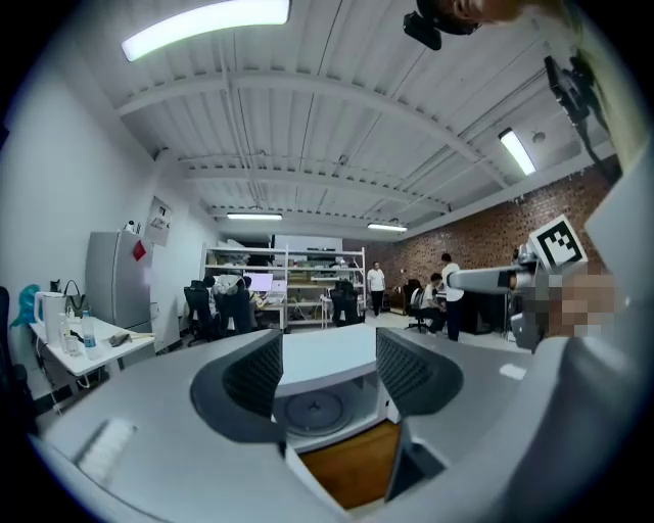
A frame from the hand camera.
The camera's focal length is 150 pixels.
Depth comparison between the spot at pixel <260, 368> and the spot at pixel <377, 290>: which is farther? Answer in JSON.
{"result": "spot at pixel <377, 290>"}
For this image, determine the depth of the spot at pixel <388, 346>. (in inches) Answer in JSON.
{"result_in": 3.1}
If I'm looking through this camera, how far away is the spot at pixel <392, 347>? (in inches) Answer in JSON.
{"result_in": 2.9}
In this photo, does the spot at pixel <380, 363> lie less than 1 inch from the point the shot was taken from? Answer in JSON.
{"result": false}
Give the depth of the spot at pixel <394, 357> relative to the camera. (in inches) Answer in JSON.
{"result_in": 2.8}
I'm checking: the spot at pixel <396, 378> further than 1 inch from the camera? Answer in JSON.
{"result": true}
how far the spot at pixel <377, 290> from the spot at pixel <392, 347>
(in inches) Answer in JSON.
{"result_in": 146.9}
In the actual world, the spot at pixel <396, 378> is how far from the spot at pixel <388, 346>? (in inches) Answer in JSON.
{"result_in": 0.7}
